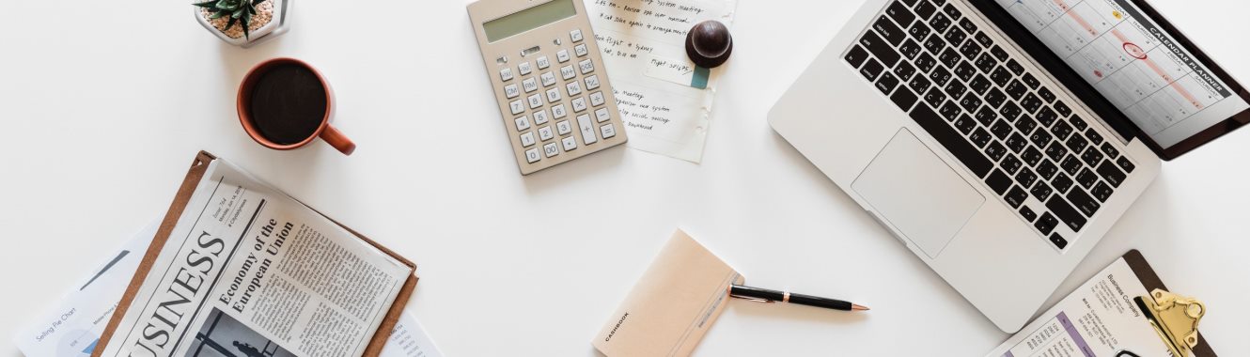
How far off is the laptop trackpad from whoever took this picture? No need to be exact. Tell me briefly.
About 82 centimeters from the camera.

I'm curious how wide the laptop trackpad is. No need to be exact. Tell me briefly.
Close to 10 centimeters.

Quick check: the terracotta coffee mug near x=320, y=129 wider than 20 centimeters?
No.

Would you mind estimating how wide the black coffee in mug near x=288, y=103 is? No need to be exact. Answer in a sentence.
I'd say 7 centimeters.

Which of these two is the bigger thing: the black keyboard key near x=951, y=141, the black pen? Answer in a sentence.
The black pen comes out bigger.

